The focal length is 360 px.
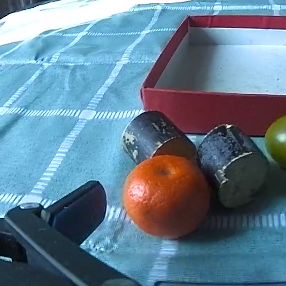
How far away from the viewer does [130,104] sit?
30.3 centimetres

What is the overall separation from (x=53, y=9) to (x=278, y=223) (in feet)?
1.992

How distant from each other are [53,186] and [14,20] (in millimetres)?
501

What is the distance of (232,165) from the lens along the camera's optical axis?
0.585ft

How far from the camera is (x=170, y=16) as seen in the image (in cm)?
50.3

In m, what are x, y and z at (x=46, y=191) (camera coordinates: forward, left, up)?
(0.222, 0.061, -0.031)

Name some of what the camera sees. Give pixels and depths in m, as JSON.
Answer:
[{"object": "orange", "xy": [166, 202], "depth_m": 0.166}]

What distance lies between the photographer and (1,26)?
0.603 meters

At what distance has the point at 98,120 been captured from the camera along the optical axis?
288 millimetres

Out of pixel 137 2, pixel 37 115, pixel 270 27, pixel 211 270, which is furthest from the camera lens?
pixel 137 2

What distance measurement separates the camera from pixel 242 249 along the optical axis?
0.166m

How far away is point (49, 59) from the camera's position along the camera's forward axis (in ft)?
1.356

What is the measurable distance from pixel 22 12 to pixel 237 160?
2.051 ft

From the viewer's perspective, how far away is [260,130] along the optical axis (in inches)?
9.10

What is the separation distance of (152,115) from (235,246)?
93 millimetres

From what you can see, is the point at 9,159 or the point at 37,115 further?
the point at 37,115

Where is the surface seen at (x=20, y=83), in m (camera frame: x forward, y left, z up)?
(0.366, 0.131, 0.059)

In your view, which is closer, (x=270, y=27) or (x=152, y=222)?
(x=152, y=222)
